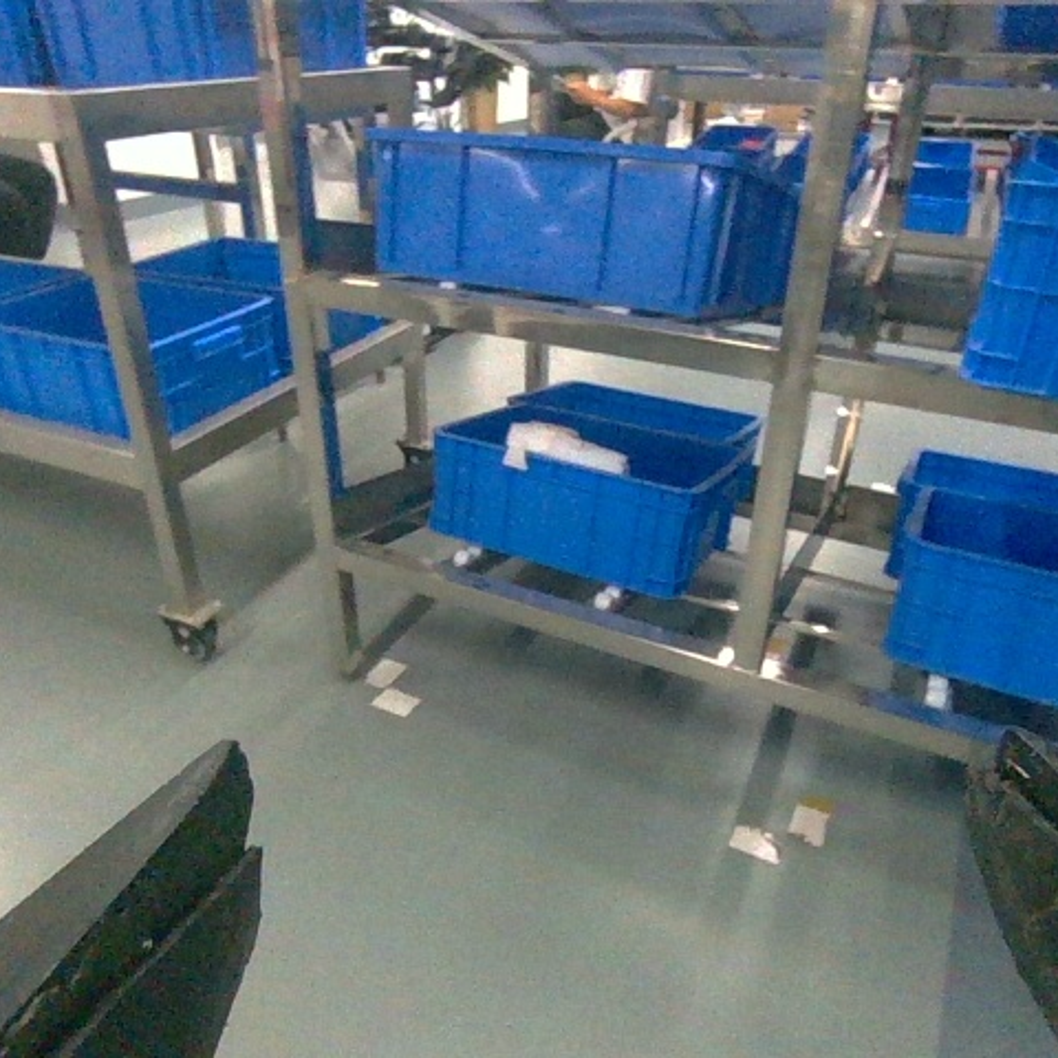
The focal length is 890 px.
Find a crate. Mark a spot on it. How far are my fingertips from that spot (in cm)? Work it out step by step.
Where the fingertips would meet: pixel (628, 759), depth ≈ 10.0 cm
Crate: pixel (640, 530), depth ≈ 123.3 cm
Ahead = object depth − fingertip depth = 123.3 − 10.0 = 113.3 cm
Right of the fingertips ≈ 11.4 cm
Down from the fingertips ≈ -6.3 cm
Total distance = √(ahead² + right² + down²) = √(113.3² + 11.4² + (-6.3)²) = 114.0 cm
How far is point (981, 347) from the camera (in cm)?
74.5
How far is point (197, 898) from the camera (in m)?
0.086
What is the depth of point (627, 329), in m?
0.973
